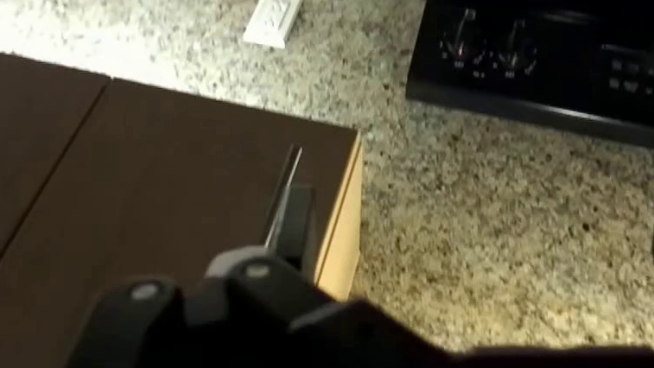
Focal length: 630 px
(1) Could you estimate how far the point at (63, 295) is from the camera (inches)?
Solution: 20.9
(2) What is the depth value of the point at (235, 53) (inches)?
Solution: 42.6
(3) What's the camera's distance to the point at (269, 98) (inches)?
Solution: 40.8
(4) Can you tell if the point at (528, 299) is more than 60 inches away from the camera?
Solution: No.
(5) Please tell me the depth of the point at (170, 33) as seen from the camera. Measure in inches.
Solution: 43.7
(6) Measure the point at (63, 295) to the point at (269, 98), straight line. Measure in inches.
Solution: 22.3
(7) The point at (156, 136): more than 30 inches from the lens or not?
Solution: No.
